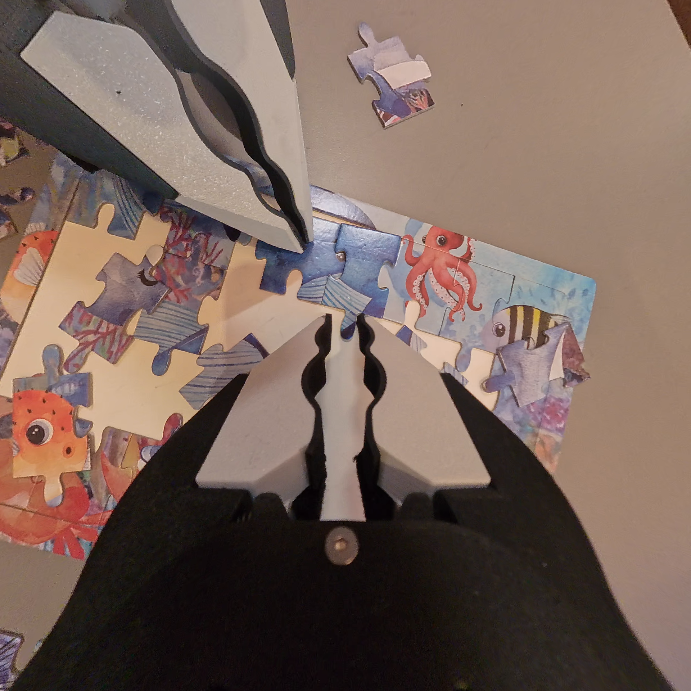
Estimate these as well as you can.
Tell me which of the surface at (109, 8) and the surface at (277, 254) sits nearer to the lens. the surface at (109, 8)
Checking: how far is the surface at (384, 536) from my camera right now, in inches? about 2.0 inches
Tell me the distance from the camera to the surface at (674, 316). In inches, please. about 6.8 inches
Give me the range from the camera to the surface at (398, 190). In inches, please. about 6.5 inches
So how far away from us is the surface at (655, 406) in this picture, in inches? about 6.6 inches
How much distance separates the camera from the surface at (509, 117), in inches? about 6.8 inches
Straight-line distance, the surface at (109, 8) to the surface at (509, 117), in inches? about 7.6 inches
